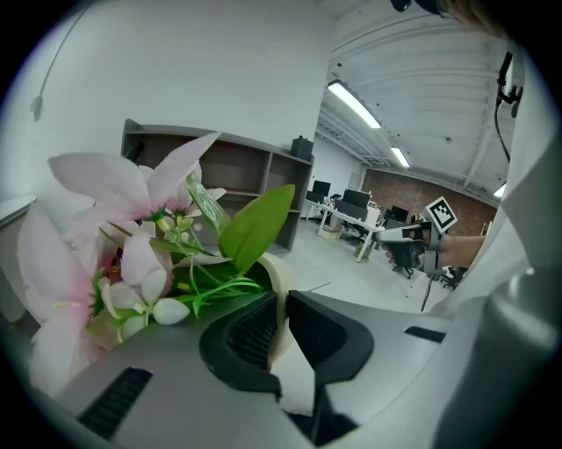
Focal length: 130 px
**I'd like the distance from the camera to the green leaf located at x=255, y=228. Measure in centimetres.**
10.2cm

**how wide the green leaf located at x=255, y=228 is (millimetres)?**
34mm

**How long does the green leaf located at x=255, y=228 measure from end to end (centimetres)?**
8.0cm

